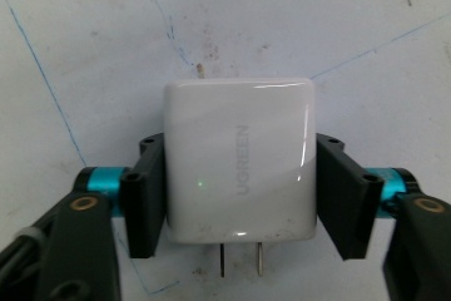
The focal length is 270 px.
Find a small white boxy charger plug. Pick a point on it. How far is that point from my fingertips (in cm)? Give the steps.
Where the fingertips would meet: at (237, 168), depth ≈ 11.4 cm
Small white boxy charger plug: at (241, 129), depth ≈ 7.6 cm
Forward = object depth - fingertip depth = 7.6 - 11.4 = -3.8 cm
Right of the fingertips ≈ -0.2 cm
Down from the fingertips ≈ -1.3 cm
Straight-line distance = √(forward² + right² + down²) = √((-3.8)² + (-0.2)² + (-1.3)²) = 4.0 cm
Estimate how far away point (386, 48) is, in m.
0.106
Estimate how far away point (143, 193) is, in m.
0.066
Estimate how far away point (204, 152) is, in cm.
7.7
